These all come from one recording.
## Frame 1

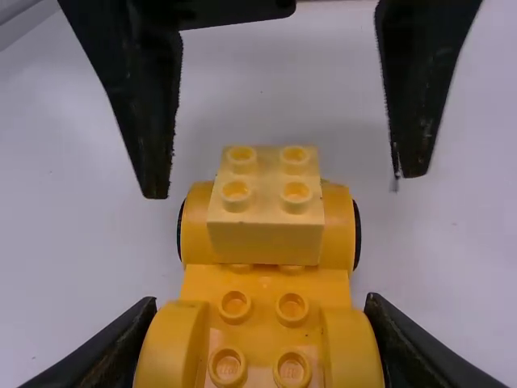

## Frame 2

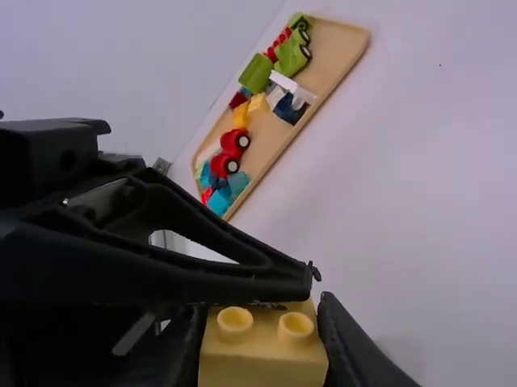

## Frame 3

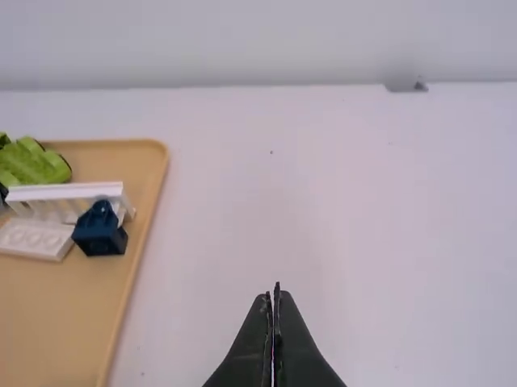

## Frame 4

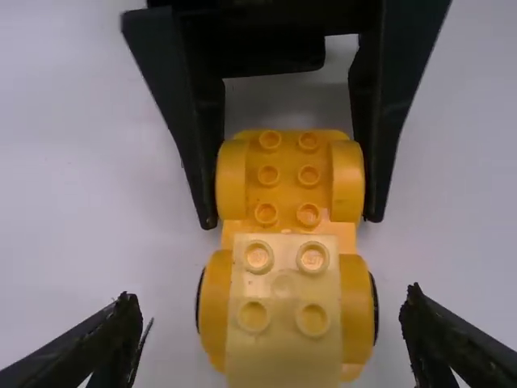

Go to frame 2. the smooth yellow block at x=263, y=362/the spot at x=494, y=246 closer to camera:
The smooth yellow block at x=263, y=362.
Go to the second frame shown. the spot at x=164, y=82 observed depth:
72 cm.
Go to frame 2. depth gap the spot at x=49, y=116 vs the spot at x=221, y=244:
59 cm.
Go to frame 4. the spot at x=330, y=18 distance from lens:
11 cm.
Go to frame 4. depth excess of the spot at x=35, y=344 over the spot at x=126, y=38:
3 cm.
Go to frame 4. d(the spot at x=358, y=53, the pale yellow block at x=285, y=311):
11 cm.
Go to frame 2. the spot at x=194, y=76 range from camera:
72 cm.
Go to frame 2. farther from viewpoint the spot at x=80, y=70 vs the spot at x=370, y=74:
The spot at x=80, y=70.
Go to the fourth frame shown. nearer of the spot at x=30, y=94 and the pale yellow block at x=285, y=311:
The pale yellow block at x=285, y=311.
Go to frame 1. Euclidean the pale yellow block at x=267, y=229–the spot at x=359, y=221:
4 cm.
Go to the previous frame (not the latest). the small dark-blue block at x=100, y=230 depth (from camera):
25 cm.
